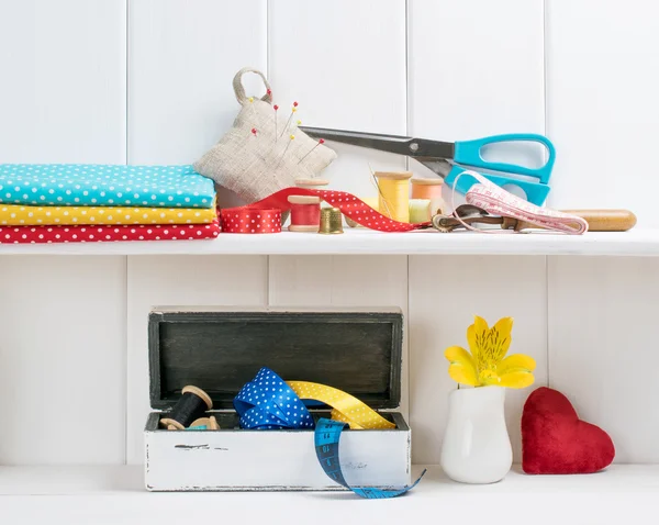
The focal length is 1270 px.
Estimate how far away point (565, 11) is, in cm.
110.2
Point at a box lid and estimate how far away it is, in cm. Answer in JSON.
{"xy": [276, 348], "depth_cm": 107.9}
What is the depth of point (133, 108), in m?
1.091
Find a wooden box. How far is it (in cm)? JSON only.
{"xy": [290, 356], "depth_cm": 108.0}
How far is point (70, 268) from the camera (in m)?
1.098
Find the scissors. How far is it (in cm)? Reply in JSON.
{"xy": [456, 157], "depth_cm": 108.1}
